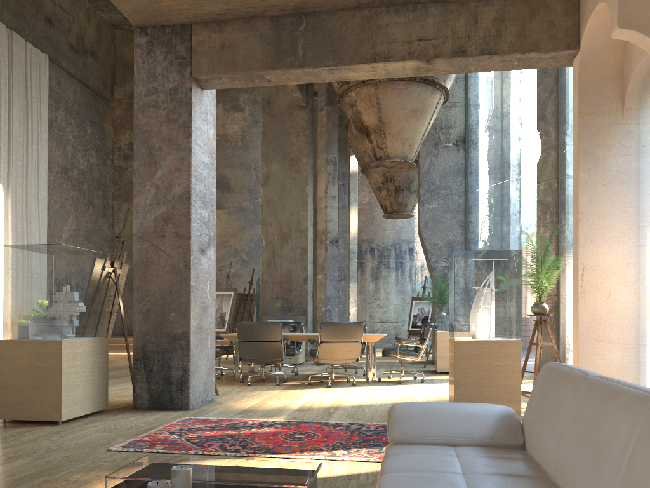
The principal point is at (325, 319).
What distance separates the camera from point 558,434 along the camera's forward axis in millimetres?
1909

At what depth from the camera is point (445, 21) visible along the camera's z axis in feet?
16.9

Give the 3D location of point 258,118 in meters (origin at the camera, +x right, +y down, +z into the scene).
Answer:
(-2.37, -7.11, 19.75)

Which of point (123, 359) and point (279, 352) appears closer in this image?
point (279, 352)

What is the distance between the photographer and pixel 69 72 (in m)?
17.5

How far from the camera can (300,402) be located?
6.12 meters

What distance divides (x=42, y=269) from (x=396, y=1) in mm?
44174

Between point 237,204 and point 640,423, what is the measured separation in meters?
19.1

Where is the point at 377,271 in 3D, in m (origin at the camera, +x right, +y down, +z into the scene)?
(1.75, -1.62, 18.65)

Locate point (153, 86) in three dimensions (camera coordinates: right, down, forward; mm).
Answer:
(-1720, -2344, 5607)

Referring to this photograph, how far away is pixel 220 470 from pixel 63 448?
2033 millimetres

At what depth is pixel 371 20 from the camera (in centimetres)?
527

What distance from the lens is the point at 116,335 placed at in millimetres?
20381

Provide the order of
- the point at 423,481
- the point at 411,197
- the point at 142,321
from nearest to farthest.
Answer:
the point at 423,481
the point at 142,321
the point at 411,197

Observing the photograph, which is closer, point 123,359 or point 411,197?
point 123,359

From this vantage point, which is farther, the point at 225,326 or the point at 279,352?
the point at 225,326

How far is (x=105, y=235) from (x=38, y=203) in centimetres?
381

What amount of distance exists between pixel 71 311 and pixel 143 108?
23574 millimetres

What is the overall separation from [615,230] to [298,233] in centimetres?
821

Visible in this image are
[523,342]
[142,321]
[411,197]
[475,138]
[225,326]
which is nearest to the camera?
[142,321]

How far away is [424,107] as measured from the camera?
9.42m

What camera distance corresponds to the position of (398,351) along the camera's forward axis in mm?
8050

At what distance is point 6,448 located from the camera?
153 inches
